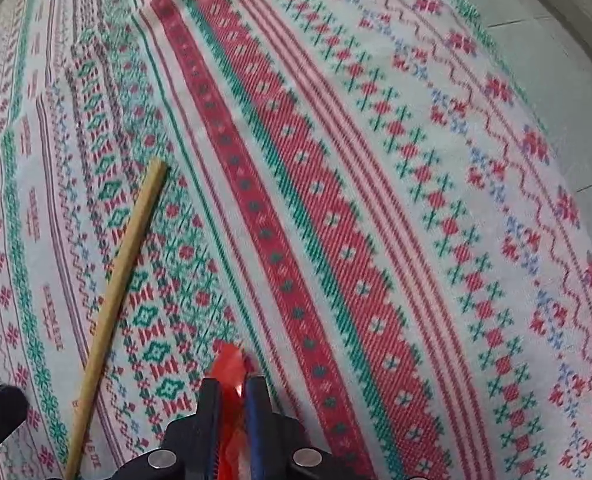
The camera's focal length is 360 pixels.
Distance of pixel x=370, y=44 from the lens? Report lengths in mm.
Answer: It's roughly 153 mm from the lens.
What's the distance from my viewpoint to pixel x=102, y=155? Report lengths in mm.
Answer: The camera is 181 mm from pixel x=102, y=155.
For my depth test, please say which of pixel x=103, y=87 and pixel x=198, y=463 is the farther object.
Answer: Pixel x=103, y=87 is deeper.
Pixel x=263, y=0 vs pixel x=277, y=469, which is nearer the lens?
Answer: pixel x=277, y=469
Estimate the camera's range to pixel x=413, y=139. Report lengths in mm.
Answer: Somewhere near 142 mm.
In the actual world, pixel x=413, y=139 is how far from pixel x=198, y=463? Report lengths in mm.
Answer: Best guess: 138 mm.
